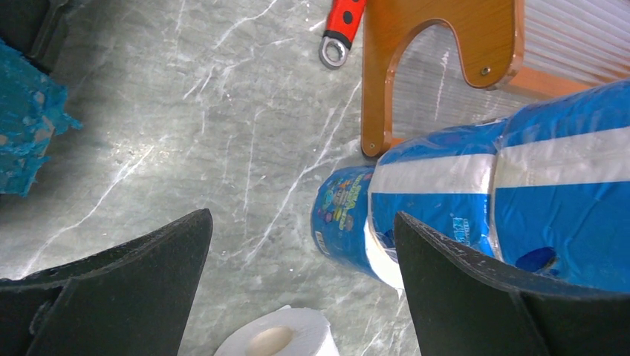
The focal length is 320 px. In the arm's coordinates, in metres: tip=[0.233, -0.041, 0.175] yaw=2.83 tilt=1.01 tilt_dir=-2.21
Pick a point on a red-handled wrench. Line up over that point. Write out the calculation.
Red-handled wrench: at (342, 33)
Spot straight below the gripper: (225, 205)
Error right in the image ≈ 0.113 m
Error up in the image ≈ 0.182 m
Image right, in the arm's axes = (cos(yaw), sin(yaw)) = (cos(2.83), sin(2.83)) = (-0.952, 0.307)
Image up, in the arm's axes = (-sin(yaw), cos(yaw)) = (-0.307, -0.952)
Move = error right × image right + error up × image up = 0.113 × (-0.952, 0.307) + 0.182 × (-0.307, -0.952) = (-0.163, -0.139) m
Goal = tip + move = (0.233, -0.041) + (-0.163, -0.139) = (0.070, -0.180) m
Distance to move = √((-0.163)² + (-0.139)²) = 0.214 m
Lined up before moving (within 0.02 m)? 0.214 ≥ 0.02, so no
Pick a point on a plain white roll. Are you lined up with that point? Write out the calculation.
Plain white roll: at (290, 333)
Spot straight below the gripper: (225, 205)
Error right in the image ≈ 0.046 m
Error up in the image ≈ -0.108 m
Image right, in the arm's axes = (cos(yaw), sin(yaw)) = (cos(2.83), sin(2.83)) = (-0.952, 0.307)
Image up, in the arm's axes = (-sin(yaw), cos(yaw)) = (-0.307, -0.952)
Move = error right × image right + error up × image up = 0.046 × (-0.952, 0.307) + (-0.108) × (-0.307, -0.952) = (-0.011, 0.117) m
Goal = tip + move = (0.233, -0.041) + (-0.011, 0.117) = (0.222, 0.076) m
Distance to move = √((-0.011)² + 0.117²) = 0.118 m
Lined up (within 0.02 m)? 0.118 ≥ 0.02, so no
